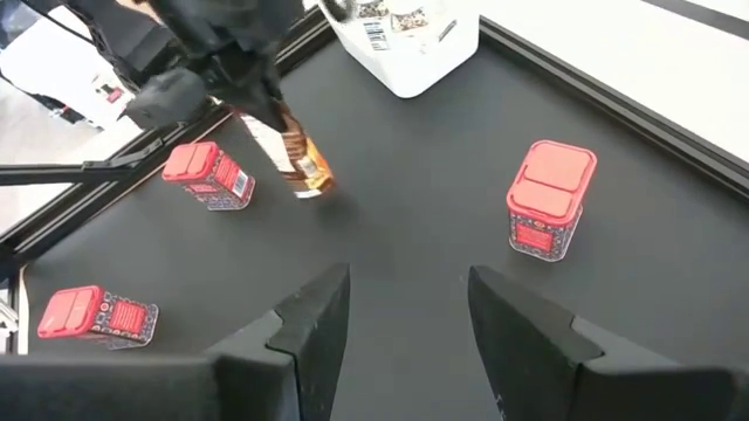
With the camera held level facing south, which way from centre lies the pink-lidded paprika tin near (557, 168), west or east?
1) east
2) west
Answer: 2
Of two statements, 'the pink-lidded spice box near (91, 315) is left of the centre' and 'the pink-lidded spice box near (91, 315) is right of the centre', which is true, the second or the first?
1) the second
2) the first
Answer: 2
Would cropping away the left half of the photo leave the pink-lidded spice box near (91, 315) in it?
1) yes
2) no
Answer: 2
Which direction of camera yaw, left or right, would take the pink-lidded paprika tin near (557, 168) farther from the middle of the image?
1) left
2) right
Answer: 1
